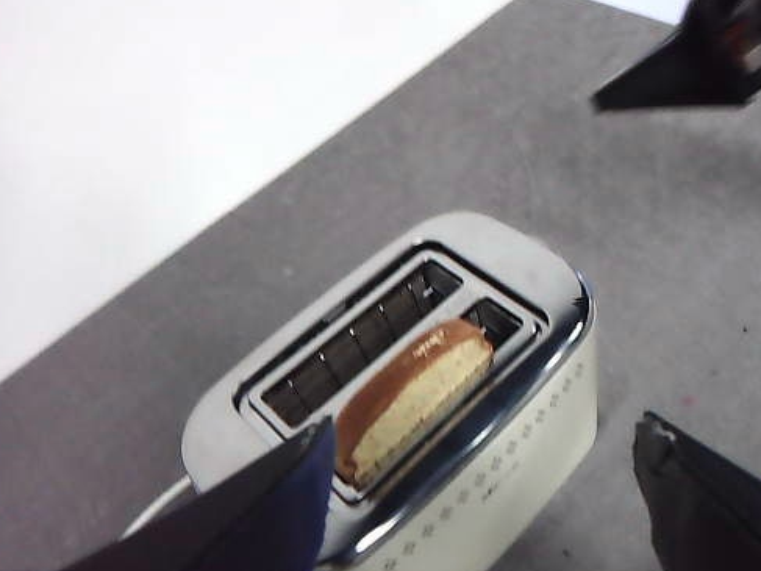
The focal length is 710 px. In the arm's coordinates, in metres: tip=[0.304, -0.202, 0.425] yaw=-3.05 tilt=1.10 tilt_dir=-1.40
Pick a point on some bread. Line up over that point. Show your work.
Bread: pixel (413, 396)
Spot straight below the gripper: below the picture
Error right in the picture ≈ -0.069 m
Error up in the picture ≈ 0.143 m
Picture right, in the arm's axes = (cos(yaw), sin(yaw)) = (cos(-3.05), sin(-3.05)) = (-0.996, -0.091)
Picture up, in the arm's axes = (-sin(yaw), cos(yaw)) = (0.091, -0.996)
Move = error right × picture right + error up × picture up = -0.069 × (-0.996, -0.091) + 0.143 × (0.091, -0.996) = (0.082, -0.136) m
Target = tip + move = (0.304, -0.202) + (0.082, -0.136) = (0.386, -0.338) m
Length of the move = √(0.082² + (-0.136)²) = 0.159 m
Lined up to begin with (within 0.02 m)? 0.159 ≥ 0.02, so no
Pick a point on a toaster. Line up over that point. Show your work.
Toaster: pixel (443, 513)
Spot straight below the gripper: below the picture
Error right in the picture ≈ -0.066 m
Error up in the picture ≈ 0.109 m
Picture right, in the arm's axes = (cos(yaw), sin(yaw)) = (cos(-3.05), sin(-3.05)) = (-0.996, -0.091)
Picture up, in the arm's axes = (-sin(yaw), cos(yaw)) = (0.091, -0.996)
Move = error right × picture right + error up × picture up = -0.066 × (-0.996, -0.091) + 0.109 × (0.091, -0.996) = (0.076, -0.103) m
Target = tip + move = (0.304, -0.202) + (0.076, -0.103) = (0.380, -0.305) m
Length of the move = √(0.076² + (-0.103)²) = 0.128 m
Lined up to begin with (within 0.02 m)? 0.128 ≥ 0.02, so no
